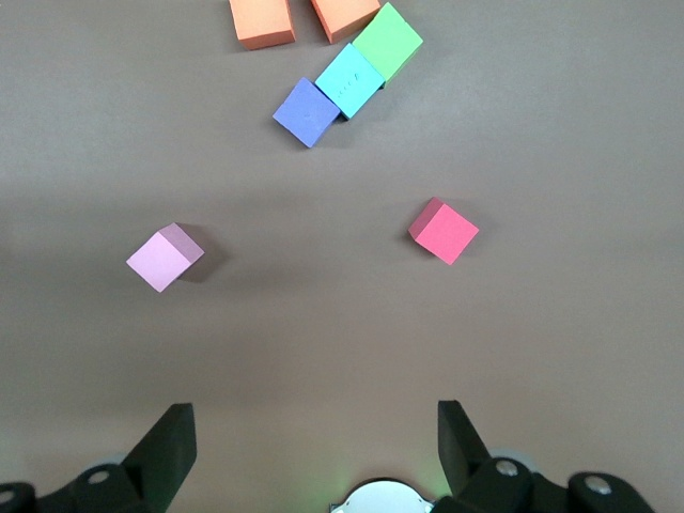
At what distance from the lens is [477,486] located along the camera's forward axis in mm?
99

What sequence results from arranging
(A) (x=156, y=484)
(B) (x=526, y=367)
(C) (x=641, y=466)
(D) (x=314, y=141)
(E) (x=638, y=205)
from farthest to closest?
(C) (x=641, y=466)
(B) (x=526, y=367)
(E) (x=638, y=205)
(D) (x=314, y=141)
(A) (x=156, y=484)

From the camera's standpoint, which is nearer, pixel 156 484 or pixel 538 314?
pixel 156 484

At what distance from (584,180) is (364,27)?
360 millimetres

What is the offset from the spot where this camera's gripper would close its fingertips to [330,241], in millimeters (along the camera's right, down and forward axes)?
(-9, -84, 431)

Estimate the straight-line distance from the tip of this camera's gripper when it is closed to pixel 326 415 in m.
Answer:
0.55

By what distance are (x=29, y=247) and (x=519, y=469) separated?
0.71 meters

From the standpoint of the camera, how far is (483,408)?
0.67 metres

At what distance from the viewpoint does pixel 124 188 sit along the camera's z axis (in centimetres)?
57.3

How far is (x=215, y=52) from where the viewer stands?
0.53 meters

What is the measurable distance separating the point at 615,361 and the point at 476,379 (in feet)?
0.72

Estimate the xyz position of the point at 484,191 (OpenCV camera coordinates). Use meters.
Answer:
(0.195, -0.092, 0.574)

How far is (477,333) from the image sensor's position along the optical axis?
25.02 inches

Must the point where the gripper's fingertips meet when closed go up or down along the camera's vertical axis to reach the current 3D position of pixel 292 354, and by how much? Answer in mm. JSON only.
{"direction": "down", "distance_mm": 90}

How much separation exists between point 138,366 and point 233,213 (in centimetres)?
29.8

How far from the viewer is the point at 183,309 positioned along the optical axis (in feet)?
2.05

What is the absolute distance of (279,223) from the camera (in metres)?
0.59

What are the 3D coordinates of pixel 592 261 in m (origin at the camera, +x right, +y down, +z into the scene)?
(0.363, 0.005, 0.602)

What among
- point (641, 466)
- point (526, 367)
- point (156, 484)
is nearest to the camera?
point (156, 484)

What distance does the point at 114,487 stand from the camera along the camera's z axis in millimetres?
98

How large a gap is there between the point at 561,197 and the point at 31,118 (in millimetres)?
729

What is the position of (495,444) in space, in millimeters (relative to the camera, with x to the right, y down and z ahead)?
(254, 314, 693)

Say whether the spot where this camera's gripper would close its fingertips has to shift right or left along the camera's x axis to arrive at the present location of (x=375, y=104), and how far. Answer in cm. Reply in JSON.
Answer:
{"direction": "right", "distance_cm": 5.2}

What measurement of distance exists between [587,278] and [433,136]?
0.31 m

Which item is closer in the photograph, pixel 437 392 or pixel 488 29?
pixel 488 29

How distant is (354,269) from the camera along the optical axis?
60.7 centimetres

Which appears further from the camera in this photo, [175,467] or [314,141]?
[314,141]
